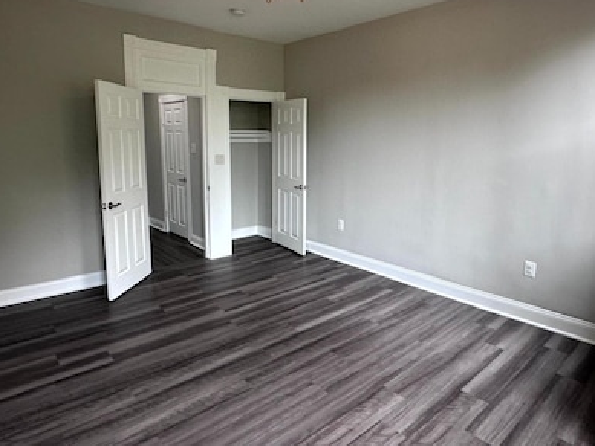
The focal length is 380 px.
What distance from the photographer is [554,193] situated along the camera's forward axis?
2839 mm

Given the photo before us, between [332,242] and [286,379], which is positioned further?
[332,242]

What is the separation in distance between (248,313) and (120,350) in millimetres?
998

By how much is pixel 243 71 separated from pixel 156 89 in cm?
115

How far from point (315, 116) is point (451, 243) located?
2375 mm

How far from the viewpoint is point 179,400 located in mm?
2450

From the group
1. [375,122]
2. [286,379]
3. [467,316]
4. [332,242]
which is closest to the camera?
[286,379]

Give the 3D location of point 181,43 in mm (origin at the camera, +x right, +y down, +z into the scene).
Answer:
(-1298, -2066, 4308)

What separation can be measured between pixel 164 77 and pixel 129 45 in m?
0.45

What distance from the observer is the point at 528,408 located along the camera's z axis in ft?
7.29

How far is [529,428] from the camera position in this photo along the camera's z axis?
2.08 meters

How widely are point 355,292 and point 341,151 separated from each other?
1730 mm

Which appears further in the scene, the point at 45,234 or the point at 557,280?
the point at 45,234

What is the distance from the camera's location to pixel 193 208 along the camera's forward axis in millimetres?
5582

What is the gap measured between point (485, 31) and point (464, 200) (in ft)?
4.98

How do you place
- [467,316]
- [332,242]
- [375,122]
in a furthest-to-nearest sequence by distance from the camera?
[332,242]
[375,122]
[467,316]

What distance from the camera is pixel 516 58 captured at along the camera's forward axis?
2864 millimetres

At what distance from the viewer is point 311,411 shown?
2302 mm

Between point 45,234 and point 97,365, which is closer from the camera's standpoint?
point 97,365

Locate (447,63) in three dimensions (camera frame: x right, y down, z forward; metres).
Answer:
(1.42, -1.52, 3.34)

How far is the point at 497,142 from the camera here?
3104mm

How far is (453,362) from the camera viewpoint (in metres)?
2.70

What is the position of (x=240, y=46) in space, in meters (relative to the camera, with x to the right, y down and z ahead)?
(-0.70, -2.28, 4.78)
